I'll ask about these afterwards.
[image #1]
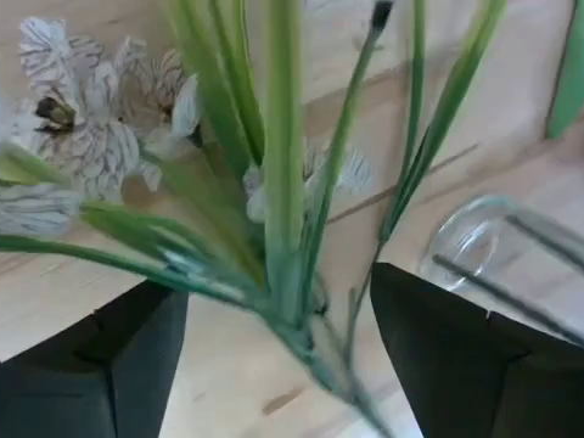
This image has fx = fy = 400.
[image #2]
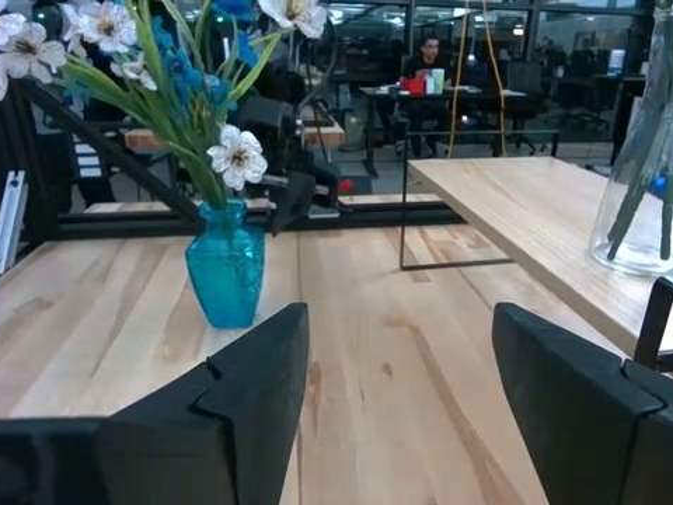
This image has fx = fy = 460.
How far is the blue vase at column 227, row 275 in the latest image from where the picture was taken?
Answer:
Looks like 17.6 inches.
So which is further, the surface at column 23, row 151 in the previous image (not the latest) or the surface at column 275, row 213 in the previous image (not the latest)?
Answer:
The surface at column 275, row 213 in the previous image (not the latest) is further away.
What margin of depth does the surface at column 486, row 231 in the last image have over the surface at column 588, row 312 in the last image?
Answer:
by 4.6 inches
